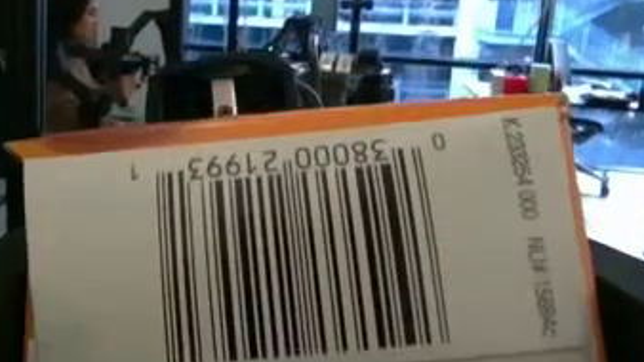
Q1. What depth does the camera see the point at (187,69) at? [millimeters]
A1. 257

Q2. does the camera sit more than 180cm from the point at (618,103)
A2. yes

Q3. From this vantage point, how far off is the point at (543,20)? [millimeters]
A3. 4001

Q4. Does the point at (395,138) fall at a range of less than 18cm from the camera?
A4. yes

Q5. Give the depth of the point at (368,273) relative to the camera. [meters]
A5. 0.074

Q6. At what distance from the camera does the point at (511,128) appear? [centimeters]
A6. 7.8

